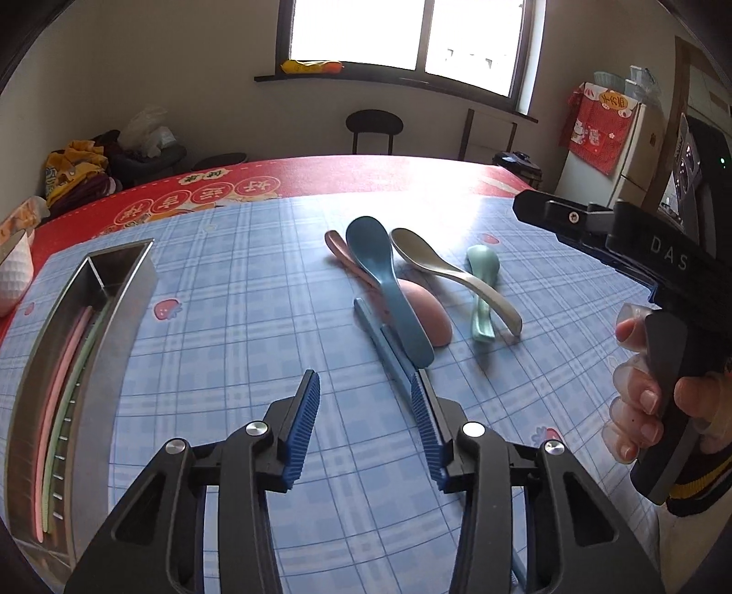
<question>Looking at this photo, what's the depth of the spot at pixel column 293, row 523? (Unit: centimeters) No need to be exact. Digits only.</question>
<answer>10</answer>
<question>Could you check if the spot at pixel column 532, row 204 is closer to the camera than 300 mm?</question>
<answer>Yep.</answer>
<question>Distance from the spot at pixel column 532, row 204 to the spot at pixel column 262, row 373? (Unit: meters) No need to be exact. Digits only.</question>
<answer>0.18</answer>
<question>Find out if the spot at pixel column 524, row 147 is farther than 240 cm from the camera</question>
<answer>Nope.</answer>
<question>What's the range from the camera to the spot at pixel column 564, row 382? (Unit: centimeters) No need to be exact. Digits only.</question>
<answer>17</answer>
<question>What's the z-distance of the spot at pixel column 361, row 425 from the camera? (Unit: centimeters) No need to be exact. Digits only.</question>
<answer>15</answer>
